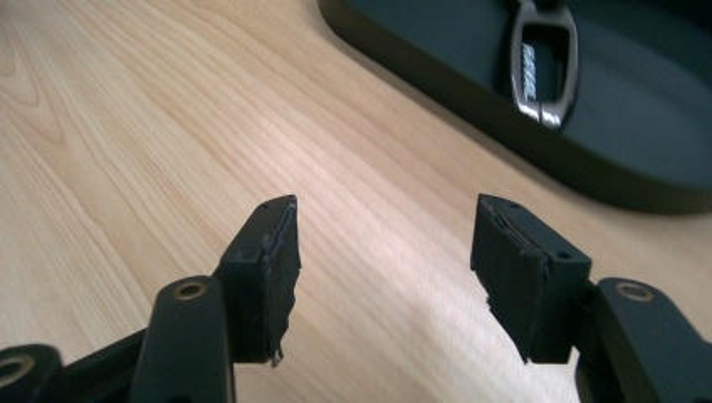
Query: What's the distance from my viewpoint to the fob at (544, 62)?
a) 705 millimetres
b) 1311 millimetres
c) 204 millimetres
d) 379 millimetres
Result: c)
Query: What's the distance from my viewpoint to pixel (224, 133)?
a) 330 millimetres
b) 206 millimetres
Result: b)
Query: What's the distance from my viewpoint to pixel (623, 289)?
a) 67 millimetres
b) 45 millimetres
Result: a)
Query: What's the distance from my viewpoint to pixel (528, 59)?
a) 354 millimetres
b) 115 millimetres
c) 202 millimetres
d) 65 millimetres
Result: c)
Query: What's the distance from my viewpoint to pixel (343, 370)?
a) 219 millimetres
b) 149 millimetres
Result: b)
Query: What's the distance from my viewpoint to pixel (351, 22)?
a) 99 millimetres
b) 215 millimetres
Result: b)
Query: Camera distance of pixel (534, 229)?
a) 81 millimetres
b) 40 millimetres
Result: a)
